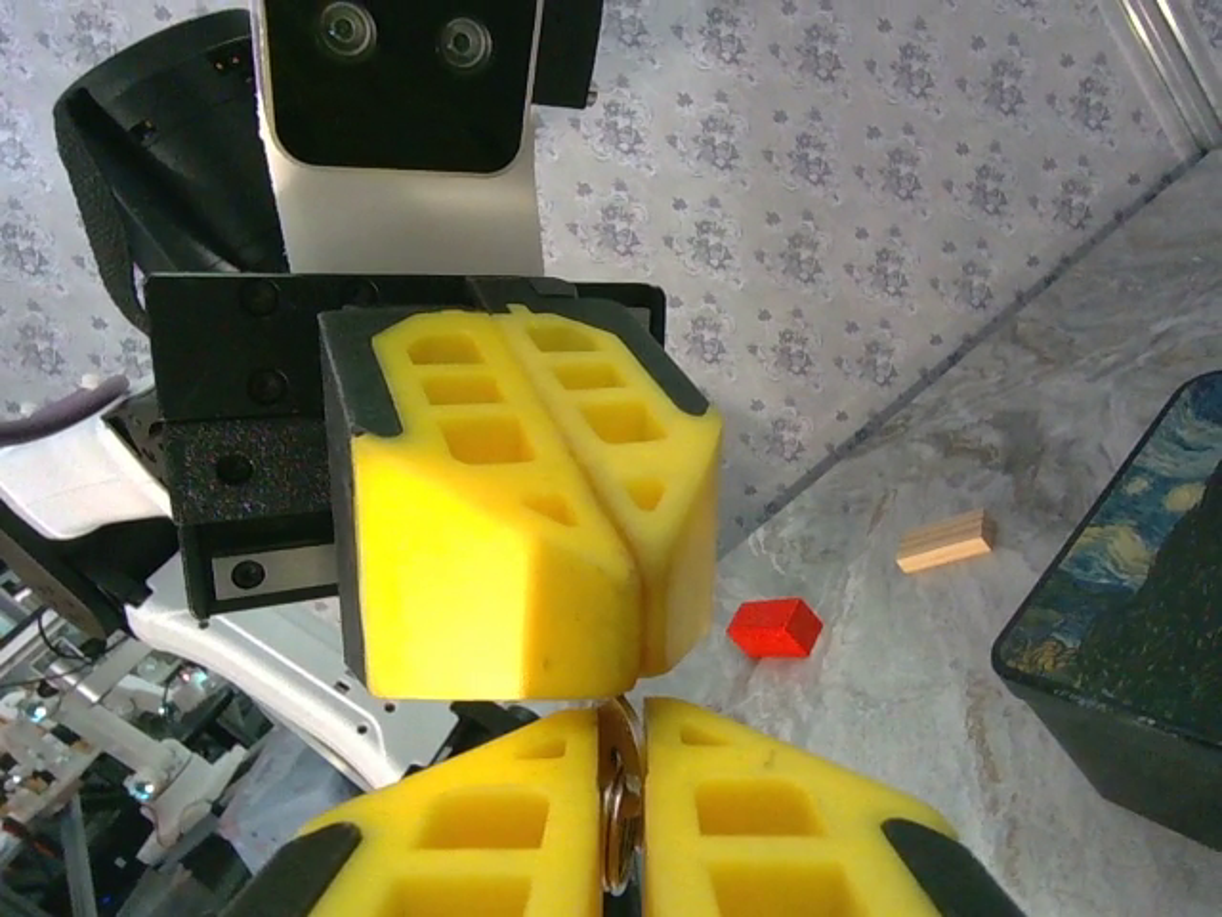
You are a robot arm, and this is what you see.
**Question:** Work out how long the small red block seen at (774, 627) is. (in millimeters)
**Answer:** 67 millimeters

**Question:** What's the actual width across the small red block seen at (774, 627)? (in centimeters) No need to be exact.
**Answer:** 4 centimeters

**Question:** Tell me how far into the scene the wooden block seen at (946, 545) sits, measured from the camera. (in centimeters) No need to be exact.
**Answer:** 48 centimeters

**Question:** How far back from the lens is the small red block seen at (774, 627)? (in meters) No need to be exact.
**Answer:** 0.52 meters

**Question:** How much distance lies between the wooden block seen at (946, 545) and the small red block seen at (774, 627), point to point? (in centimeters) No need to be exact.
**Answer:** 13 centimeters

